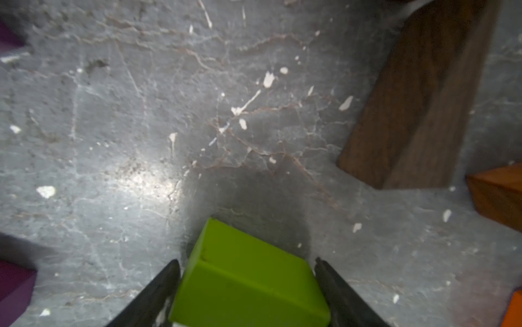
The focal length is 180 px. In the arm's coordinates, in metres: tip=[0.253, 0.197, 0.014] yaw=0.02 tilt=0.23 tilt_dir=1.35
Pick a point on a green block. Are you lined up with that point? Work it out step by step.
Green block: pixel (248, 283)
Going straight down, the gripper lands at: (252, 268)
Error right in the image ≈ -0.003 m
Error up in the image ≈ 0.015 m, ignoring height (the point only appears below the landing spot because of the viewpoint)
Image right, in the arm's axes = (cos(yaw), sin(yaw)) = (cos(0.02), sin(0.02)) = (1.000, 0.020)
Image up, in the arm's axes = (-sin(yaw), cos(yaw)) = (-0.020, 1.000)
Move = error right * image right + error up * image up = -0.003 * (1.000, 0.020) + 0.015 * (-0.020, 1.000) = (-0.003, 0.015) m
Goal = tip + move = (0.253, 0.197) + (-0.003, 0.015) = (0.250, 0.212) m
Distance to move = sqrt((-0.003)^2 + 0.015^2) = 0.015 m
Lined up (within 0.02 m)? 0.015 < 0.02, so yes
